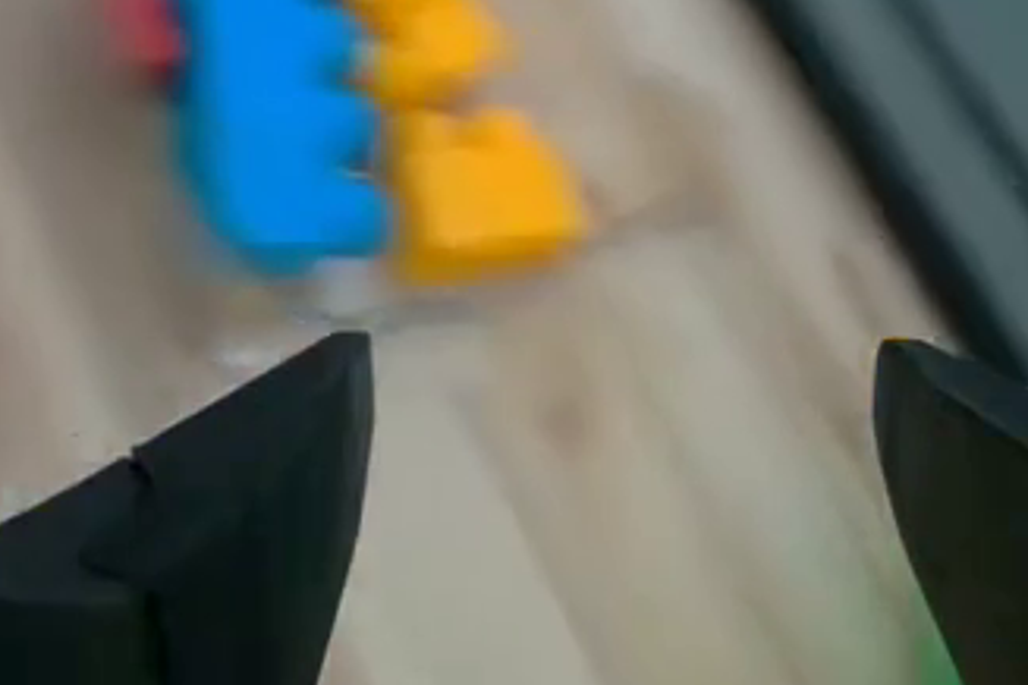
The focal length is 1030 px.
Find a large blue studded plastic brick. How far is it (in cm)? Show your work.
Position in the image: (275, 124)
Edges: (184, 91), (353, 68)
Apparent span = √((353 - 184)² + (91 - 68)²) = 171 px
Physical span ≈ 5.6 cm
Depth = focal length × physical span / apparent span = 1030 × 5.6 / 171 = 33.7 cm
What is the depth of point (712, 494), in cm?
40.3
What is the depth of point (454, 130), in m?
0.385
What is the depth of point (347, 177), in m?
0.329
